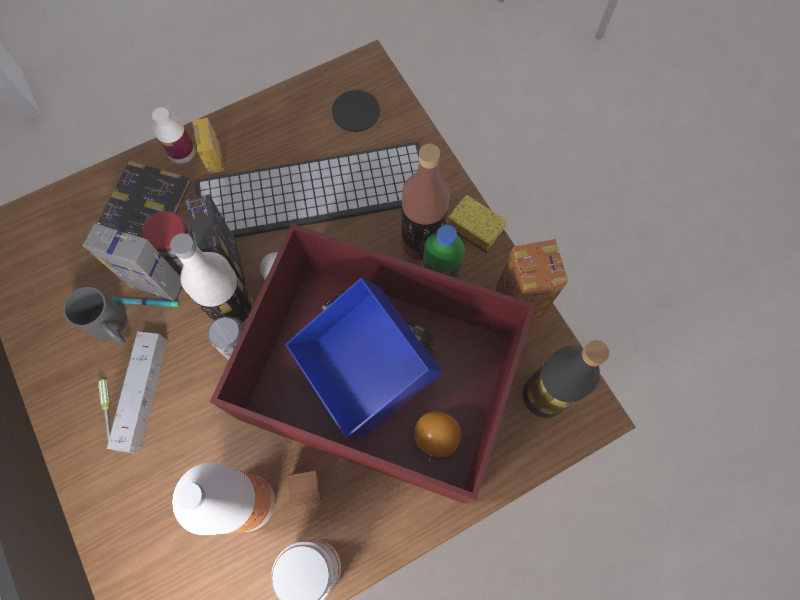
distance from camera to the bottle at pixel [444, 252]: 100 cm
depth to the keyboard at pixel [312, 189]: 120 cm
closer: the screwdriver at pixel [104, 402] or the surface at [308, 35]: the screwdriver at pixel [104, 402]
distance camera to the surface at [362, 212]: 118 cm
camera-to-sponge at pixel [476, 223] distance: 115 cm
